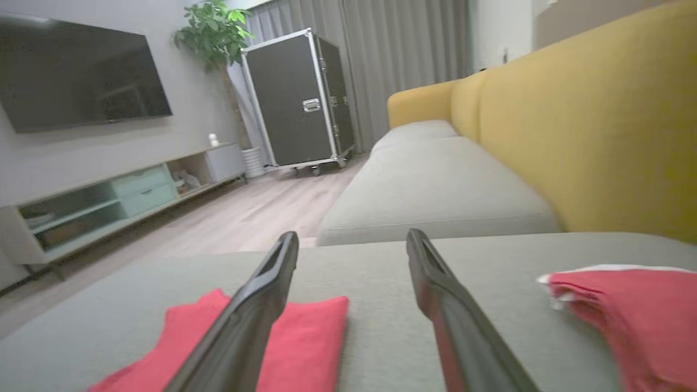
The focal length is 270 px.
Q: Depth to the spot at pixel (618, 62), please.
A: roughly 0.41 metres
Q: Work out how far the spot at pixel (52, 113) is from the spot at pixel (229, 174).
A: roughly 1.40 metres
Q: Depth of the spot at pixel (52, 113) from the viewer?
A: roughly 1.65 metres
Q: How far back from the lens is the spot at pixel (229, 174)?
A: roughly 2.87 metres
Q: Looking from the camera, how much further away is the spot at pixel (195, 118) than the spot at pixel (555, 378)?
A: roughly 2.71 metres
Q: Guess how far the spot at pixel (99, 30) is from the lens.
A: roughly 1.95 metres
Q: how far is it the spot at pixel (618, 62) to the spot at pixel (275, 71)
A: roughly 2.62 metres
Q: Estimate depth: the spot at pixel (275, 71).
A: roughly 2.49 metres
